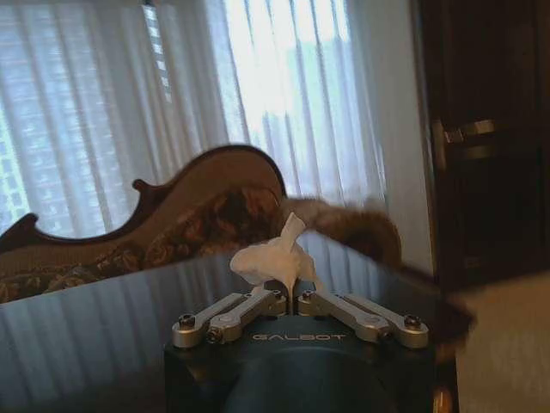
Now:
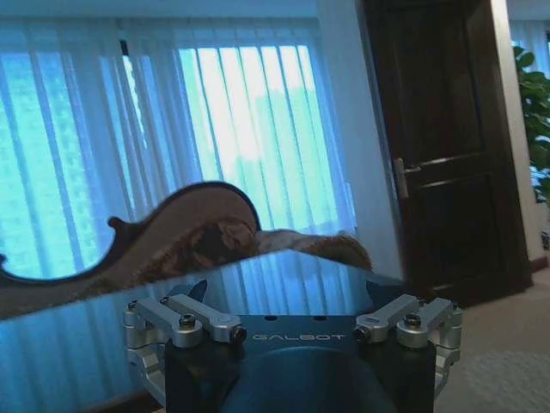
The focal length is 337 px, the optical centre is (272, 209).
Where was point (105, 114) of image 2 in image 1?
[128, 69]
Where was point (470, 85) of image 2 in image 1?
[533, 37]
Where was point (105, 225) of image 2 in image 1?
[130, 187]
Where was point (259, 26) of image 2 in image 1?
out of view
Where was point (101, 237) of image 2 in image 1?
[128, 196]
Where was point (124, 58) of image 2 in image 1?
[146, 7]
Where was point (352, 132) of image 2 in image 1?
[389, 92]
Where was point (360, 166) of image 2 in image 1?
[395, 129]
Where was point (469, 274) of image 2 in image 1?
[505, 250]
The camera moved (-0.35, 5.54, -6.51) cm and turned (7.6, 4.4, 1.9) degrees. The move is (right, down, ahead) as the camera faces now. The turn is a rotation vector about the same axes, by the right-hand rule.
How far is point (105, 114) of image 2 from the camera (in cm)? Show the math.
In image 1: (128, 69)
Lens distortion: small
With the camera's turn undone = (128, 69) rotated by (-7.6, -4.4, -1.9) degrees = (100, 120)
Disparity in y = 120 - 114 = 6 px, too small to triangulate
Depth by eye ≈ 234.8 cm
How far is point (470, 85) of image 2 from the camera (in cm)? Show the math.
In image 1: (533, 37)
Lens distortion: small
With the camera's turn undone = (533, 37) rotated by (-7.6, -4.4, -1.9) degrees = (477, 90)
Disparity in x = 477 - 470 = 7 px, too small to triangulate
Depth by eye ≈ 203.6 cm
